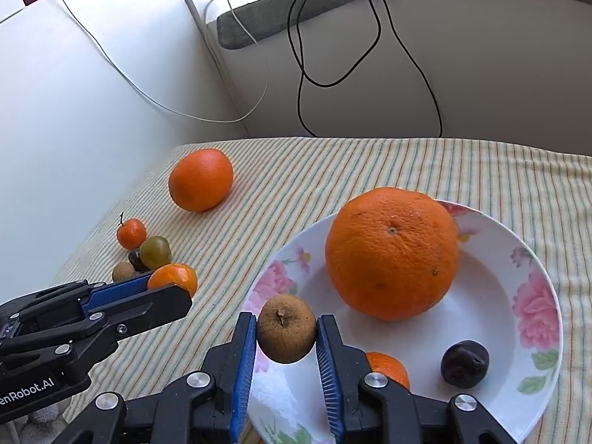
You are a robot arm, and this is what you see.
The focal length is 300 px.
Q1. If you kept only the pixel columns with index above width / 2, would the dark plum still be visible?
A1. yes

Q2. With image x growing to the right, if the target is the dark plum and the gripper is at the brown kiwi-like fruit at column 286, row 328, is the error (target x minus gripper x) negative or positive?
A2. positive

